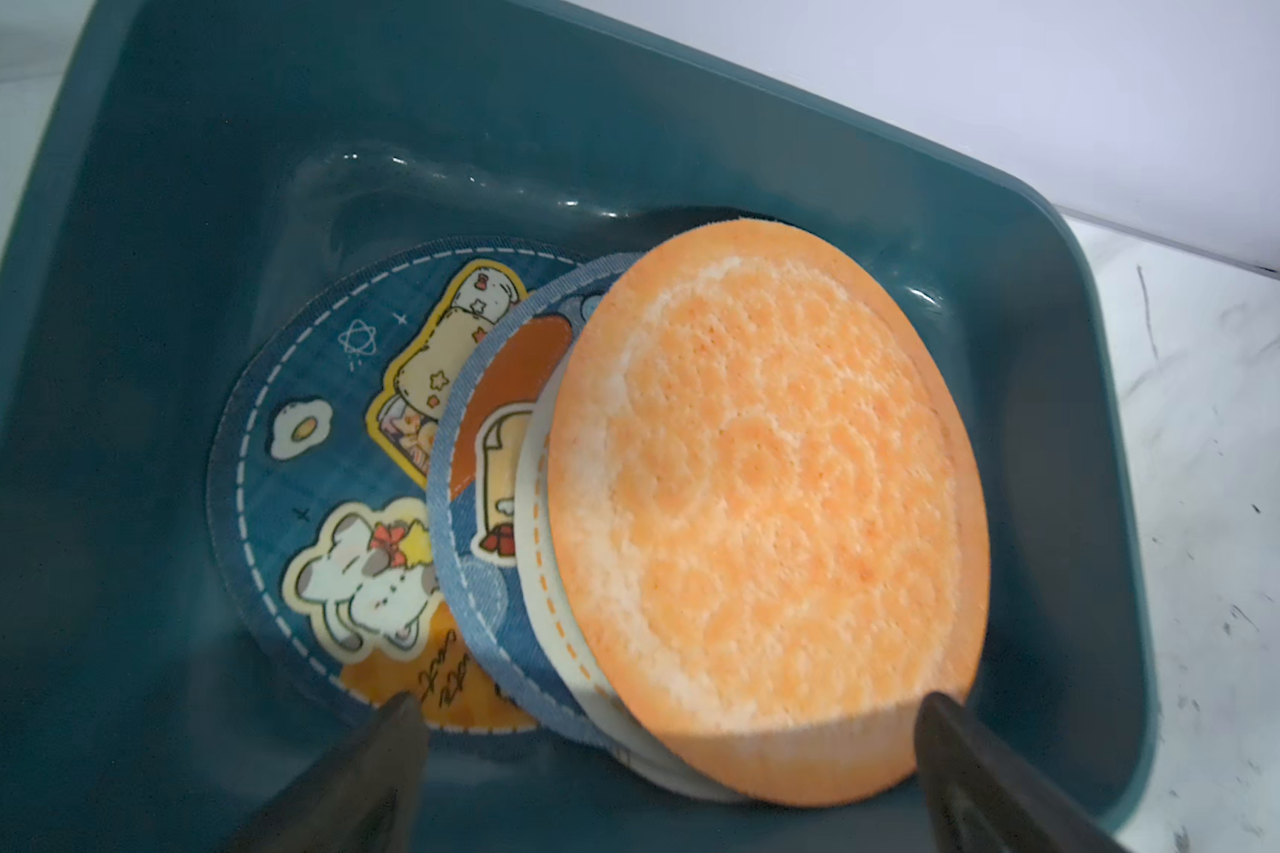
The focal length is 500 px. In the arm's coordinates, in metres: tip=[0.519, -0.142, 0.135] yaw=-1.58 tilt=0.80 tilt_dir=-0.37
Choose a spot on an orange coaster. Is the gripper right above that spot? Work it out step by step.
Orange coaster: pixel (771, 513)
Going straight down, the gripper lands at: (604, 665)
Error right in the picture ≈ 0.060 m
Error up in the picture ≈ 0.048 m
Picture right, in the arm's axes = (cos(yaw), sin(yaw)) = (cos(-1.58), sin(-1.58)) = (-0.009, -1.000)
Picture up, in the arm's axes = (-sin(yaw), cos(yaw)) = (1.000, -0.009)
Move = error right · picture right + error up · picture up = 0.060 · (-0.009, -1.000) + 0.048 · (1.000, -0.009) = (0.047, -0.060) m
New position = tip + move = (0.519, -0.142) + (0.047, -0.060) = (0.566, -0.202) m
Distance to move = √(0.047² + (-0.060)²) = 0.076 m
Lined up (within 0.02 m)? 0.076 ≥ 0.02, so no
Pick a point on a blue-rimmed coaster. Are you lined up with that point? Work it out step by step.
Blue-rimmed coaster: pixel (315, 504)
Going straight down, the gripper lands at: (604, 665)
Error right in the picture ≈ -0.092 m
Error up in the picture ≈ 0.048 m
Picture right, in the arm's axes = (cos(yaw), sin(yaw)) = (cos(-1.58), sin(-1.58)) = (-0.009, -1.000)
Picture up, in the arm's axes = (-sin(yaw), cos(yaw)) = (1.000, -0.009)
Move = error right · picture right + error up · picture up = -0.092 · (-0.009, -1.000) + 0.048 · (1.000, -0.009) = (0.049, 0.092) m
New position = tip + move = (0.519, -0.142) + (0.049, 0.092) = (0.568, -0.050) m
Distance to move = √(0.049² + 0.092²) = 0.104 m
Lined up (within 0.02 m)? 0.104 ≥ 0.02, so no
